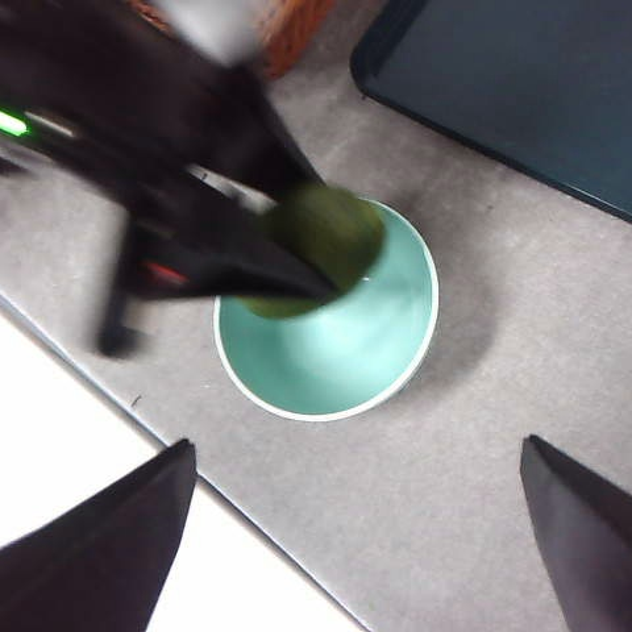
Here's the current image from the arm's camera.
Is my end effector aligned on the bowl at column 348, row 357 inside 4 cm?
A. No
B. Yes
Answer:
A.
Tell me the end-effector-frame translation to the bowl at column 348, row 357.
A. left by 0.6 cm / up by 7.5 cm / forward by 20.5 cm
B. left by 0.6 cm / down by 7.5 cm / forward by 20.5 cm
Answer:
B.
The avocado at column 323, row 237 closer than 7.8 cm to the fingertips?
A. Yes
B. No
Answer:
B.
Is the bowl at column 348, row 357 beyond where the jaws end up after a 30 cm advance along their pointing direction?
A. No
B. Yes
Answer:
A.
